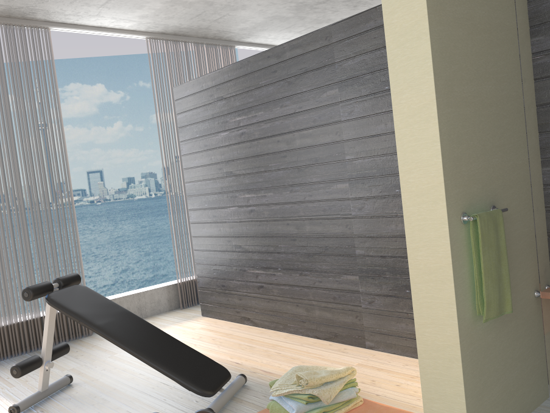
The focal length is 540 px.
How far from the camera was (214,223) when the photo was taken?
475 centimetres

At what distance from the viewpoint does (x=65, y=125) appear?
106ft

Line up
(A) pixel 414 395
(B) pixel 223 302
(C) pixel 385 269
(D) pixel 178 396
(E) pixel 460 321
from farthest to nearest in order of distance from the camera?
(B) pixel 223 302
(C) pixel 385 269
(D) pixel 178 396
(A) pixel 414 395
(E) pixel 460 321

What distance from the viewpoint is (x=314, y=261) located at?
3868 millimetres

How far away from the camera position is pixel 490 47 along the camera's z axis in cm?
231

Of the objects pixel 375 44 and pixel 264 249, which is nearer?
pixel 375 44

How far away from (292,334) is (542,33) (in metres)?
2.94

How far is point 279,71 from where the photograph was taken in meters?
3.91

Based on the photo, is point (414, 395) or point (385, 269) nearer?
point (414, 395)

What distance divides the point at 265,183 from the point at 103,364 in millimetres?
1794

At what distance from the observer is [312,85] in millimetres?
3683

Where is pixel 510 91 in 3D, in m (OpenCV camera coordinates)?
(1.06, -0.52, 2.42)

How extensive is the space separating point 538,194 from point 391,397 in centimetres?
145

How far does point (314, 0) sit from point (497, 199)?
3.27 m

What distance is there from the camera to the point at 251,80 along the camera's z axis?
4.15m

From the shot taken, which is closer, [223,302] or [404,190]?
[404,190]

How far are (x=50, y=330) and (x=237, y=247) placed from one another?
1.67m

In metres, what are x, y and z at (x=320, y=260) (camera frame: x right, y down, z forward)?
(0.32, 0.38, 3.82)

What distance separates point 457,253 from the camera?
2079mm

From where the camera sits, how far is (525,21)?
1773 mm

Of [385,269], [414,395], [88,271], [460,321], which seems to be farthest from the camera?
[88,271]

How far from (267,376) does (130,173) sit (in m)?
31.3

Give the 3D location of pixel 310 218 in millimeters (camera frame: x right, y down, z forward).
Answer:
(252, 83, 3848)
